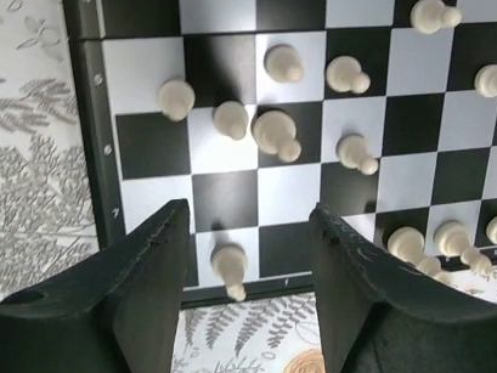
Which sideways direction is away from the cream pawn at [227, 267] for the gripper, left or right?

Right

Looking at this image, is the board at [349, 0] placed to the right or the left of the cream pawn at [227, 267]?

Right

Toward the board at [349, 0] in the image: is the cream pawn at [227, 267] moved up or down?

Up

